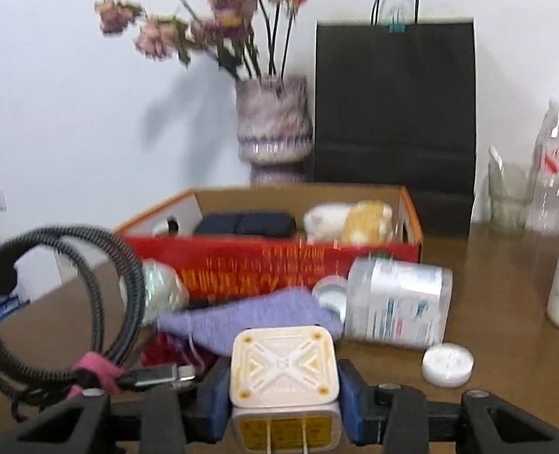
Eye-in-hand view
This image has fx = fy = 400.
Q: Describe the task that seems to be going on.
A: The gripper seems to be picking up or moving a pale, yellowish block-like object at the table.
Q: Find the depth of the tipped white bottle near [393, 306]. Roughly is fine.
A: Roughly 300 mm.
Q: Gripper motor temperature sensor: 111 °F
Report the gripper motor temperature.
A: 111 °F
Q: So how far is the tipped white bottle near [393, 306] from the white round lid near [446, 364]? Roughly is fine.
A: Roughly 62 mm.
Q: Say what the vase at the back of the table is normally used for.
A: Holding flowers.
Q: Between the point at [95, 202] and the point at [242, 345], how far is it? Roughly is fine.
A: Roughly 1089 mm.
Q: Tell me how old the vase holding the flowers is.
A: I can't tell the vase's age from a photo.
